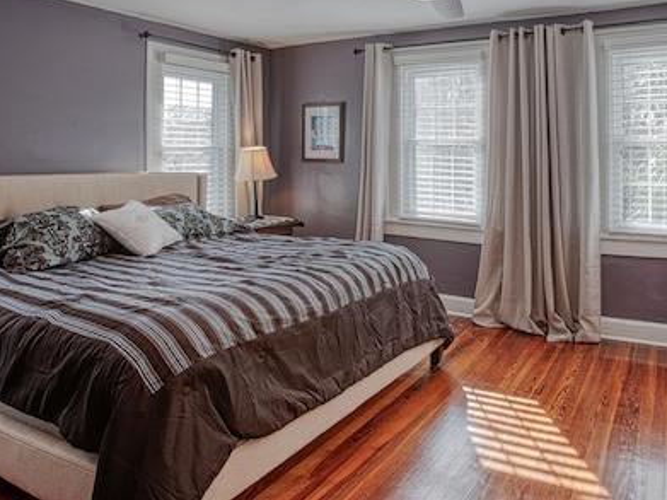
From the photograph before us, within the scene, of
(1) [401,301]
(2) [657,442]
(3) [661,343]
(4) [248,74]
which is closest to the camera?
(2) [657,442]

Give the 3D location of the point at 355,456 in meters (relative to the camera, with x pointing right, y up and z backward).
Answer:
(0.10, -0.88, -2.64)

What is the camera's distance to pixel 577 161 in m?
4.26

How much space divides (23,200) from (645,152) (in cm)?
408

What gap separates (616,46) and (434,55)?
4.57 feet

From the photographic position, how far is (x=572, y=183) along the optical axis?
4284mm

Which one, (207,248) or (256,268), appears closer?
(256,268)

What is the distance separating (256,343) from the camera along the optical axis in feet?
7.40

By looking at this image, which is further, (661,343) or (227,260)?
(661,343)

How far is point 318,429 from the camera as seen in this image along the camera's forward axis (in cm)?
260

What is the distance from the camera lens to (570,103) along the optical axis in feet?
13.9

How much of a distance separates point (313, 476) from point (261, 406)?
0.50 m

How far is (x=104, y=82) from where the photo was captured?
14.6 ft

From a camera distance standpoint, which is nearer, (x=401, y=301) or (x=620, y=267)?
(x=401, y=301)

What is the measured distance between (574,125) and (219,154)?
9.70 ft

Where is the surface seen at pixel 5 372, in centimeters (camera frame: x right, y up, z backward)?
(-113, -42, -219)

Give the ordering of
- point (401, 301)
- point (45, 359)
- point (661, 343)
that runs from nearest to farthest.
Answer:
point (45, 359) → point (401, 301) → point (661, 343)

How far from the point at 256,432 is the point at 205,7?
3326 mm

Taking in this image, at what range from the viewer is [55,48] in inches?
163

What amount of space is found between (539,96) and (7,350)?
12.0 ft

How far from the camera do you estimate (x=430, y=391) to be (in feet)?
11.1

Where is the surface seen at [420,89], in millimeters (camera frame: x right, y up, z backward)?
(734, 1347, -5073)

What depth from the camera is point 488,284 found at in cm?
470
